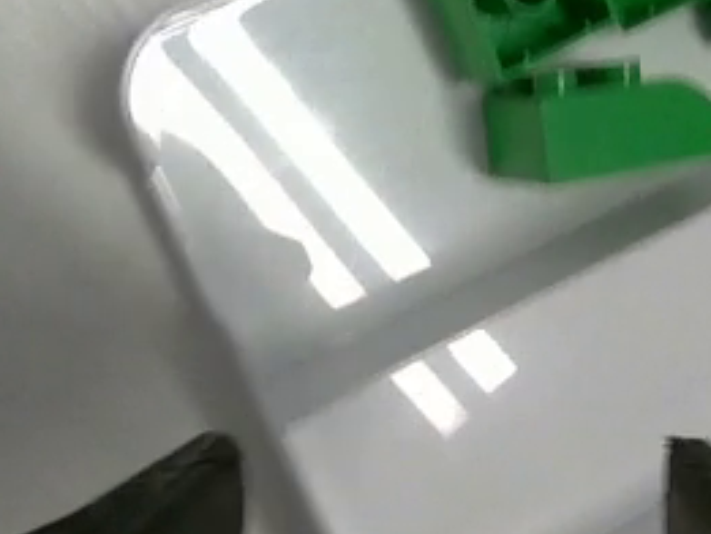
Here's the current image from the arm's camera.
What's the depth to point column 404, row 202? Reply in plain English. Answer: That's 0.248 m.
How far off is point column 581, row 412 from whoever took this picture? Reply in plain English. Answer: 0.268 m.
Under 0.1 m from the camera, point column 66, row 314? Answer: no
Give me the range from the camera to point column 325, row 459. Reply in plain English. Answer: It's roughly 0.251 m from the lens.
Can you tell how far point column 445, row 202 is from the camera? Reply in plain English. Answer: Approximately 0.251 m.
